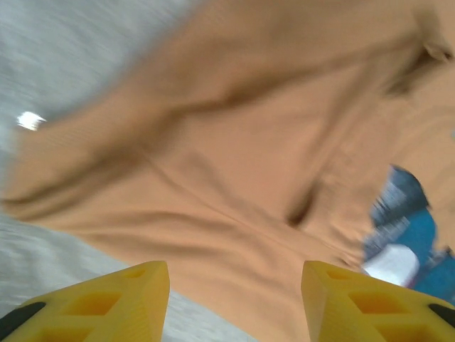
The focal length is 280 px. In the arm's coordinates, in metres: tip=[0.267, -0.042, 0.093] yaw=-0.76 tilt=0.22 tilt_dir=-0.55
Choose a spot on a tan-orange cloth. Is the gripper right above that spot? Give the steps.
Tan-orange cloth: at (232, 162)
Going straight down, the gripper lands at: (206, 177)
Offset right in the picture ~ 0.016 m
Offset up in the picture ~ 0.010 m
Picture right, in the arm's axes = (cos(yaw), sin(yaw)) = (cos(-0.76), sin(-0.76)) = (0.725, -0.689)
Picture up, in the arm's axes = (-sin(yaw), cos(yaw)) = (0.689, 0.725)
Move = offset right * picture right + offset up * picture up = 0.016 * (0.725, -0.689) + 0.010 * (0.689, 0.725) = (0.018, -0.004) m
Target = tip + move = (0.267, -0.042) + (0.018, -0.004) = (0.285, -0.046) m
Length of the move = sqrt(0.018**2 + (-0.004)**2) = 0.018 m
Lined up (within 0.02 m)? 0.018 < 0.02, so yes
